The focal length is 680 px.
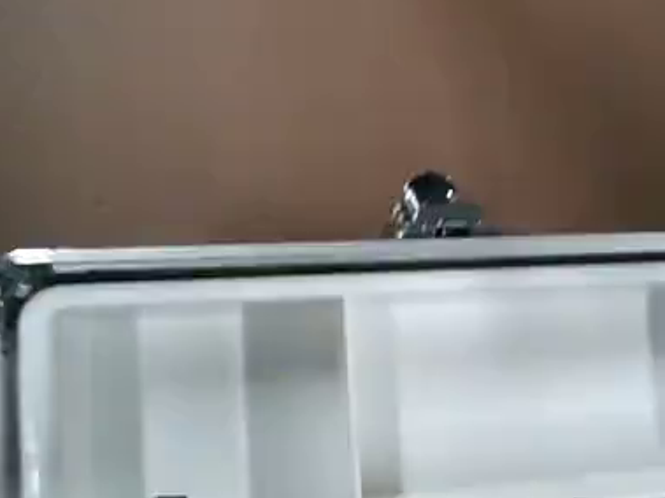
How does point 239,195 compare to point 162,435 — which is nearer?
point 162,435

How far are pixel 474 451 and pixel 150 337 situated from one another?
0.12 m

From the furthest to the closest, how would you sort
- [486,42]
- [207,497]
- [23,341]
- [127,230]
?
[486,42] > [127,230] > [207,497] > [23,341]

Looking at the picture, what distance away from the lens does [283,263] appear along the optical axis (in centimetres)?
19.3

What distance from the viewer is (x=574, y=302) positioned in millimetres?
245

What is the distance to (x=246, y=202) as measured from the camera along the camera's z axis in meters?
0.31

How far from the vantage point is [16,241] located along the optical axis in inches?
11.91

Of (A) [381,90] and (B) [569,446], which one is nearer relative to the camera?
(B) [569,446]

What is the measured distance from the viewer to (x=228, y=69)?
0.32 m

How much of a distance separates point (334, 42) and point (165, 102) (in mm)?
81

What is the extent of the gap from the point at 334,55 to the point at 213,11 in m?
0.06

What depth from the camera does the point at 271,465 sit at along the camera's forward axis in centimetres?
23.2

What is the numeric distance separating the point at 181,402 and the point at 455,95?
0.622 feet

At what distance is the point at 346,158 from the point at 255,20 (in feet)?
0.25

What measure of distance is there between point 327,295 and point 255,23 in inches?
6.97

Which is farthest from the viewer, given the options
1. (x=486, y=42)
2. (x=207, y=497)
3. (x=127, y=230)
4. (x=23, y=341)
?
(x=486, y=42)

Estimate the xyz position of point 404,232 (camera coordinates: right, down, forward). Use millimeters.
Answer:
(22, -5, 207)

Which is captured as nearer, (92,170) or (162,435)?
(162,435)

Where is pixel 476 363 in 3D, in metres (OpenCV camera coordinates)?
(0.052, 0.042, 0.242)

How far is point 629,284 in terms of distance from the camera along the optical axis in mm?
201

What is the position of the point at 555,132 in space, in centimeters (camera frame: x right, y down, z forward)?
(10.9, -5.7, 32.6)

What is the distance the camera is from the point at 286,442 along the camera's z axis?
23.3cm

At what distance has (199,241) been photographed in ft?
1.01
